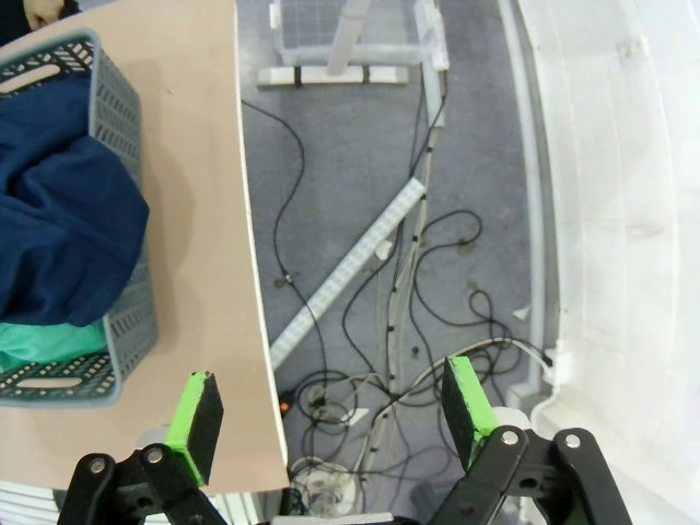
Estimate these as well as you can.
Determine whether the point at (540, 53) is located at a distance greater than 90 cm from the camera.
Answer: yes
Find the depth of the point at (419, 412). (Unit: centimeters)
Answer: It's about 138.7 cm away.
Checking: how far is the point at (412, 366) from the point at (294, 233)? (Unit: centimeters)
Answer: They're about 61.9 cm apart.
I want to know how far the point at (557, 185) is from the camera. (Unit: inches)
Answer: 51.3 in or so.
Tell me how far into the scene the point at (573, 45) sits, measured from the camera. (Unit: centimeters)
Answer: Close to 103.8 cm.
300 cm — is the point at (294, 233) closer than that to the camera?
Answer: yes
